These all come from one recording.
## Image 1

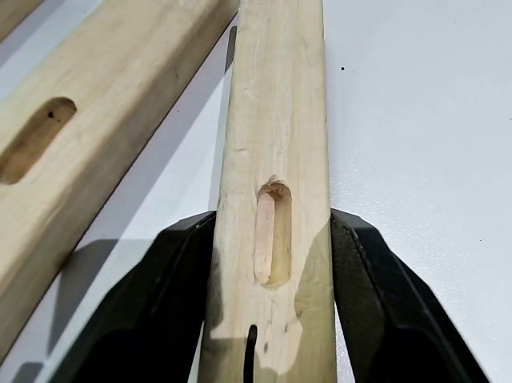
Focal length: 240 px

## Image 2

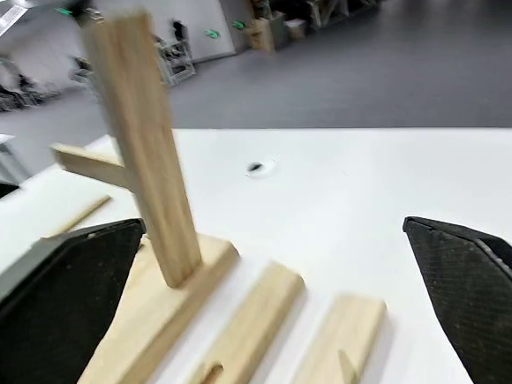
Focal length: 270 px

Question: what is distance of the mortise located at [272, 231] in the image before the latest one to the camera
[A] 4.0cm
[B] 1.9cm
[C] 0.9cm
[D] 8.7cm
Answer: [D] 8.7cm

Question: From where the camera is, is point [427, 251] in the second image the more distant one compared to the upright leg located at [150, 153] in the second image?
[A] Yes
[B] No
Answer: [B] No

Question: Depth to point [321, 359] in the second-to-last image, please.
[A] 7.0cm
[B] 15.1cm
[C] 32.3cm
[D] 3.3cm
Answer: [A] 7.0cm

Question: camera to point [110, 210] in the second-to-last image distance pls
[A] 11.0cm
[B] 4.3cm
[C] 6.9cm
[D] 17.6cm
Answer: [A] 11.0cm

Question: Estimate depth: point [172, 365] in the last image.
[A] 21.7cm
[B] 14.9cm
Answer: [A] 21.7cm

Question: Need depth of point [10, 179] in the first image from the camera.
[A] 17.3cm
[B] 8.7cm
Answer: [B] 8.7cm

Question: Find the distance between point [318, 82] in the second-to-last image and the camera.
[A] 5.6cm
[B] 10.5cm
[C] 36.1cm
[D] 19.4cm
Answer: [B] 10.5cm

